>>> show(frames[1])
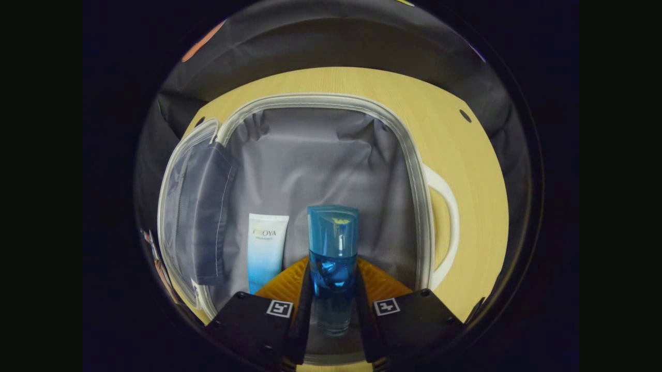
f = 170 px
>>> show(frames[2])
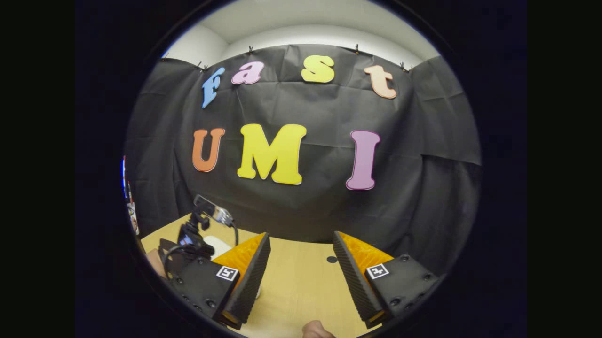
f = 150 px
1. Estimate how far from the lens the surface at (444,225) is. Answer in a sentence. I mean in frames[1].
Seen from the camera, the surface at (444,225) lies at a depth of 20.8cm.
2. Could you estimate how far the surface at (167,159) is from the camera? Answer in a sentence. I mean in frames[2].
As far as I can tell, the surface at (167,159) is 83.3cm from the camera.
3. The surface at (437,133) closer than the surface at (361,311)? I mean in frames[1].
No.
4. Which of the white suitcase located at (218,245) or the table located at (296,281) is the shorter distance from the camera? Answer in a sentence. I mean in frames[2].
Comparing the white suitcase located at (218,245) and the table located at (296,281), the smaller distance from the camera belongs to the table.
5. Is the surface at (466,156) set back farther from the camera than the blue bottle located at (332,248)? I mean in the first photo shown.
Yes.
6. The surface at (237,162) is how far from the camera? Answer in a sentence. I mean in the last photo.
The image puts the surface at (237,162) at a depth of 78.7cm.
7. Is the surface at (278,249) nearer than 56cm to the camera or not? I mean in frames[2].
No.
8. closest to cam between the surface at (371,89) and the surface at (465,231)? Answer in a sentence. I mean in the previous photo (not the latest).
Depth-wise, of the surface at (371,89) and the surface at (465,231), the nearer is the surface at (465,231).
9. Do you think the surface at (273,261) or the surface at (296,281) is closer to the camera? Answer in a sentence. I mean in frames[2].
Of the surface at (273,261) and the surface at (296,281), the shallower in depth is the surface at (296,281).
